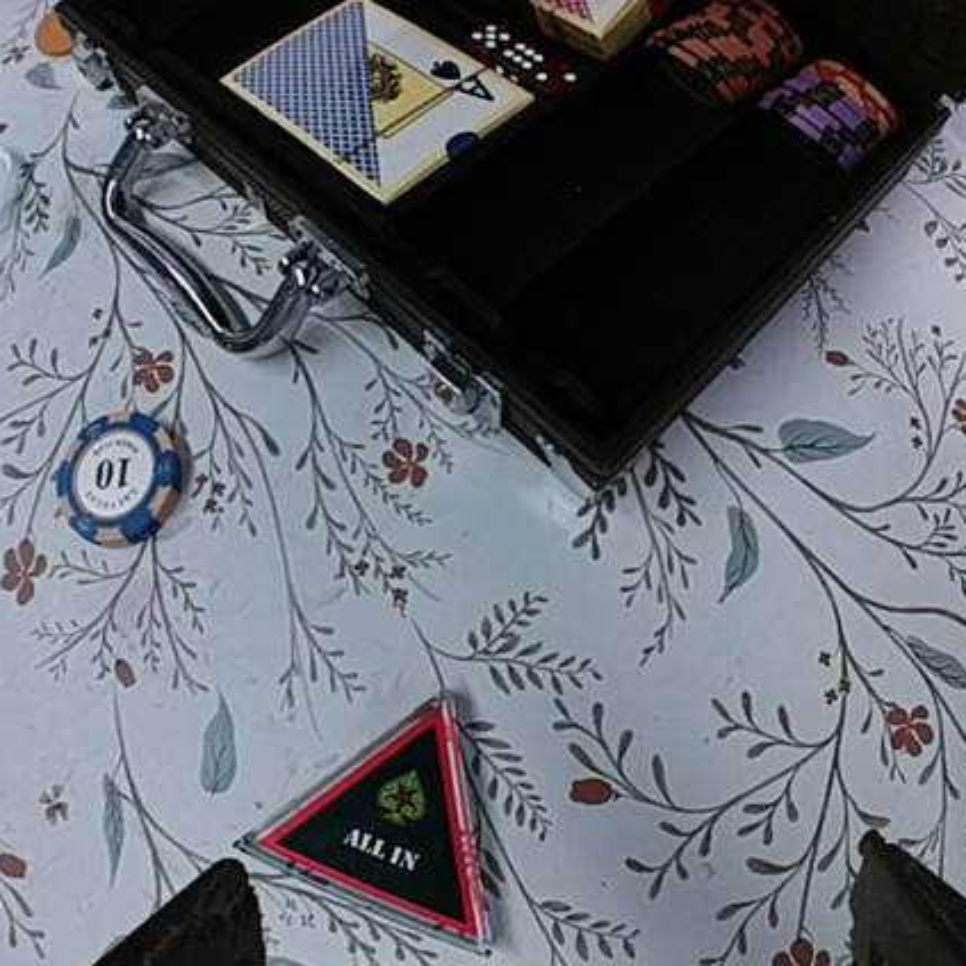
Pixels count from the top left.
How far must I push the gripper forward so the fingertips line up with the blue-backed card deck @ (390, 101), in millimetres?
194mm in the pointing direction.
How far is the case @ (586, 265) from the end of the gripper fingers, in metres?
Approximately 0.170m.
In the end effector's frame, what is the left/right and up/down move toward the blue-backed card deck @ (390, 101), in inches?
You'd move 2.0in to the left and 4.3in up.
